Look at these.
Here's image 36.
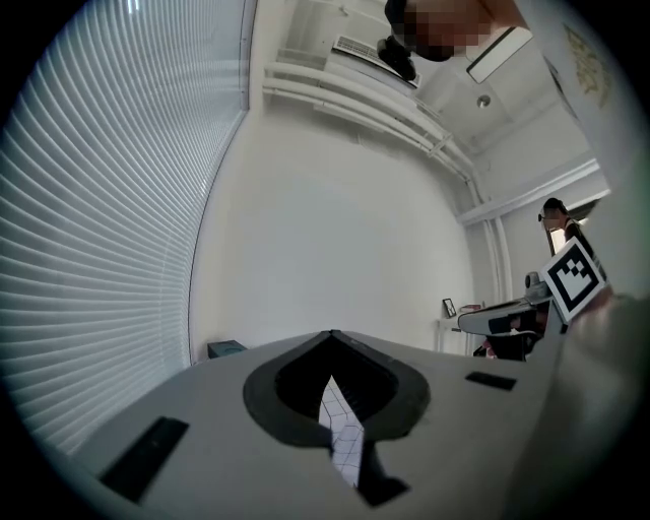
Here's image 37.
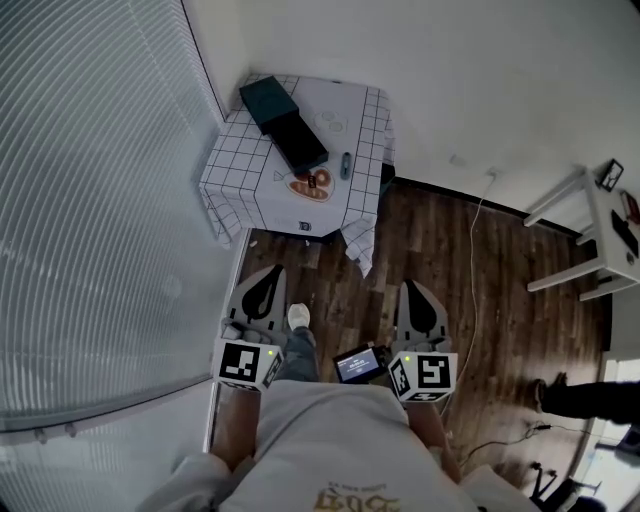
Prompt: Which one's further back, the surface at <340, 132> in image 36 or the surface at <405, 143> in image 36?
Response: The surface at <405, 143> in image 36.

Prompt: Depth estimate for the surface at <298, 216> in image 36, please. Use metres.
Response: 1.04 m.

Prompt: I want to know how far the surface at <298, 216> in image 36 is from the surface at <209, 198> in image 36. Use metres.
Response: 0.56 m.

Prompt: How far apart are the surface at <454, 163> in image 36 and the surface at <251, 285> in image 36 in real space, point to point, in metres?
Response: 2.71 m.

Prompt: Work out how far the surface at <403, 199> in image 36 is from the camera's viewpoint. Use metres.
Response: 1.43 m.

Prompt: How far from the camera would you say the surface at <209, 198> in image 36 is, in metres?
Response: 0.64 m.

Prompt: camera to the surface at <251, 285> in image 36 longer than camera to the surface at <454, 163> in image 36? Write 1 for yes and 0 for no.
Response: 0

